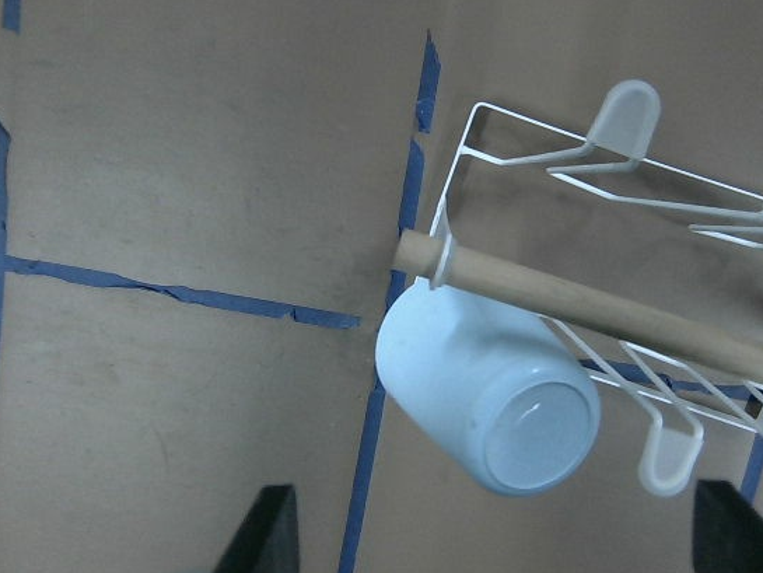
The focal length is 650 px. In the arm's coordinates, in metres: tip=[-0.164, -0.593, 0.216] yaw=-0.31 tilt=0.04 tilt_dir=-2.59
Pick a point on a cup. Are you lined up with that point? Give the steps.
Cup: pixel (471, 364)
Going straight down, the gripper lands at: (484, 410)
Offset right in the picture ≈ -0.005 m
Offset up in the picture ≈ 0.011 m
Picture right, in the arm's axes = (cos(yaw), sin(yaw)) = (cos(-0.31), sin(-0.31)) = (0.952, -0.305)
Picture up, in the arm's axes = (-sin(yaw), cos(yaw)) = (0.305, 0.952)
Move = offset right × picture right + offset up × picture up = -0.005 × (0.952, -0.305) + 0.011 × (0.305, 0.952) = (-0.001, 0.012) m
Target = tip + move = (-0.164, -0.593) + (-0.001, 0.012) = (-0.165, -0.581) m
Length of the move = √((-0.001)² + 0.012²) = 0.012 m
Lined up (within 0.02 m)? 0.012 < 0.02, so yes
